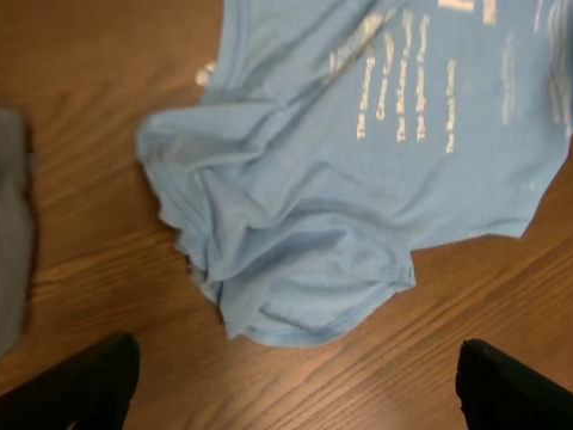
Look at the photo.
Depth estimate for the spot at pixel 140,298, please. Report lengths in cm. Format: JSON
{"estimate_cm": 32.3}
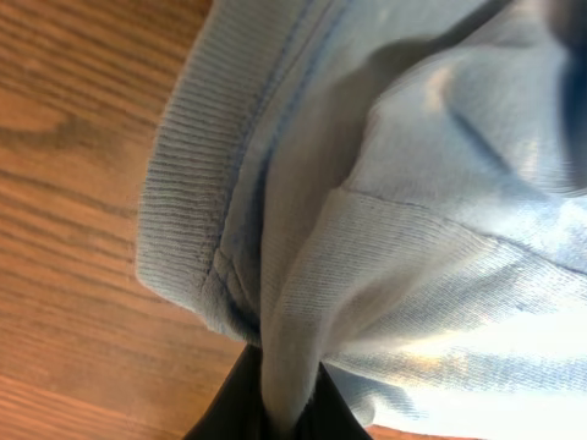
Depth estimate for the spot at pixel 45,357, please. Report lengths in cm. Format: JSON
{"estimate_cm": 14.5}
